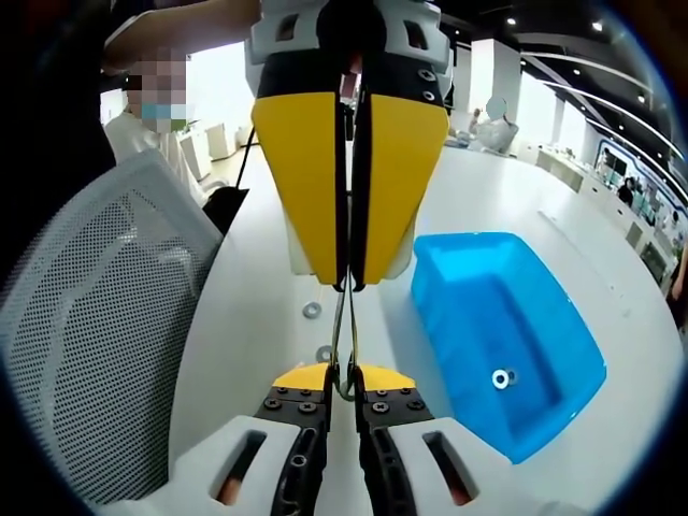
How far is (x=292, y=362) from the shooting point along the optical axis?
148 millimetres

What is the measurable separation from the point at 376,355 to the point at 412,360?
26 millimetres

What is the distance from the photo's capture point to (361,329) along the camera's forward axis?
169 mm

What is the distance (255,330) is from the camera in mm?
167

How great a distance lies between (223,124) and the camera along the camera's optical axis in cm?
283.8

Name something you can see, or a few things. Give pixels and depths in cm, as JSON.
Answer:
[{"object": "container", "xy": [502, 376], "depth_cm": 12.4}]

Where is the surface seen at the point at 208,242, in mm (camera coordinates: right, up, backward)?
(-173, 25, -245)

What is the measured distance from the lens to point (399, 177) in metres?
0.047

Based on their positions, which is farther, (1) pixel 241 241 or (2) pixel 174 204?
(1) pixel 241 241

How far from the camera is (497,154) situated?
4.907 ft

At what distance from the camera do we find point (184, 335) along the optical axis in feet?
0.584

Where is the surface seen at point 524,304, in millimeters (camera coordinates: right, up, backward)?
(167, -40, -164)

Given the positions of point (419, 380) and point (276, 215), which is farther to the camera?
point (276, 215)

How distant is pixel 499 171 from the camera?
520 mm

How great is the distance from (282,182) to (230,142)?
4360 mm

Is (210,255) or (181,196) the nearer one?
(181,196)

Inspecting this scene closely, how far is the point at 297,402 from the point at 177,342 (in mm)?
179

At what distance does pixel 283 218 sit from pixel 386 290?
175 millimetres
